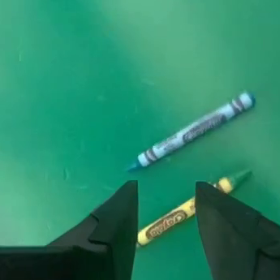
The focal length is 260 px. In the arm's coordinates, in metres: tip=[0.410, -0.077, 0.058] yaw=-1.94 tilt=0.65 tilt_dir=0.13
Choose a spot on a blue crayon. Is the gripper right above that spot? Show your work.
Blue crayon: pixel (194, 130)
Where the gripper would land: (192, 196)
Gap right in the image ≈ 0.005 m
Gap up in the image ≈ 0.040 m
Image right, in the arm's axes = (cos(yaw), sin(yaw)) = (cos(-1.94), sin(-1.94)) = (-0.361, -0.933)
Image up, in the arm's axes = (-sin(yaw), cos(yaw)) = (0.933, -0.361)
Move = gap right · image right + gap up · image up = 0.005 · (-0.361, -0.933) + 0.040 · (0.933, -0.361) = (0.036, -0.019) m
Target = tip + move = (0.410, -0.077) + (0.036, -0.019) = (0.446, -0.096) m
Length of the move = √(0.036² + (-0.019)²) = 0.041 m
Lined up (within 0.02 m)? 0.041 ≥ 0.02, so no
